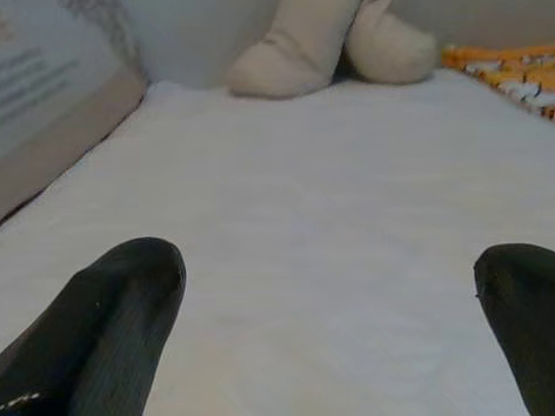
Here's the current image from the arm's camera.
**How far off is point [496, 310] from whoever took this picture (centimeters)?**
about 9.4 centimeters

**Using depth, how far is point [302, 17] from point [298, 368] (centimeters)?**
about 85.7 centimeters

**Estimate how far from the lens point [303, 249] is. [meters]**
about 0.489 meters

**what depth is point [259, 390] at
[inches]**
about 13.0 inches

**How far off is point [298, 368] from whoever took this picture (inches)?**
about 13.6 inches

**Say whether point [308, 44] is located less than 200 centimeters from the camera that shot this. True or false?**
true

